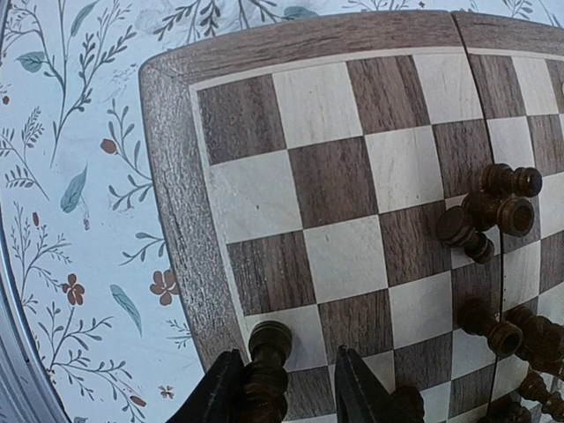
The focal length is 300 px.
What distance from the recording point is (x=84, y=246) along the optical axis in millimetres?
139

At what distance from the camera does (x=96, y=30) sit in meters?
0.13

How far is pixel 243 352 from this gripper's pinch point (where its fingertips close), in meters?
0.03

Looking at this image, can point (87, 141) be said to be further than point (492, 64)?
Yes

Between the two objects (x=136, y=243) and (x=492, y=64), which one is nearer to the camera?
(x=492, y=64)

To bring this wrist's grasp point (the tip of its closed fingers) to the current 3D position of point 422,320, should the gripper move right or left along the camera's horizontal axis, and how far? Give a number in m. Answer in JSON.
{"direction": "right", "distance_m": 0.059}

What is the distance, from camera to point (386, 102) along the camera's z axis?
0.353 ft

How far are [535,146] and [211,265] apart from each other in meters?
0.16

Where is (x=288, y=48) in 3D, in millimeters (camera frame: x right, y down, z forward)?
(2, -63, 106)

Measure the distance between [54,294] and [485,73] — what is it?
0.26m

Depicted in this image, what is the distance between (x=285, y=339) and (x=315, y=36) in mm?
121

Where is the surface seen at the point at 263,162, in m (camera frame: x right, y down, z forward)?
(-0.007, -0.017, 0.110)

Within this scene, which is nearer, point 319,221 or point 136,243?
point 319,221

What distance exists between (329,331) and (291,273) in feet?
0.10

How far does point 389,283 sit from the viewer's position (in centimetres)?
11.3

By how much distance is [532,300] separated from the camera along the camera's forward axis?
114 millimetres

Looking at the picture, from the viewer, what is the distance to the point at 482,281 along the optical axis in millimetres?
113

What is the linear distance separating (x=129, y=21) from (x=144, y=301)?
0.502 feet

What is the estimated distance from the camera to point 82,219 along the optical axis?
13.8 centimetres

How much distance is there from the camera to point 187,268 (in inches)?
4.52

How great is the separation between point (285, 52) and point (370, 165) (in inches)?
2.16

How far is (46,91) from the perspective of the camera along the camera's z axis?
13.2cm

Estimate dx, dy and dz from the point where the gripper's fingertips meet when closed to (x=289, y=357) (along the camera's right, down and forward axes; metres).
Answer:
(0.001, 0.010, 0.023)

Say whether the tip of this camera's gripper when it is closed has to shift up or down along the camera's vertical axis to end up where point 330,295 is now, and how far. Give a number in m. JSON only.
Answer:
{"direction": "up", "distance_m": 0.018}

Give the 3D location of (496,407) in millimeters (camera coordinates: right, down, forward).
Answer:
(126, 117, 119)
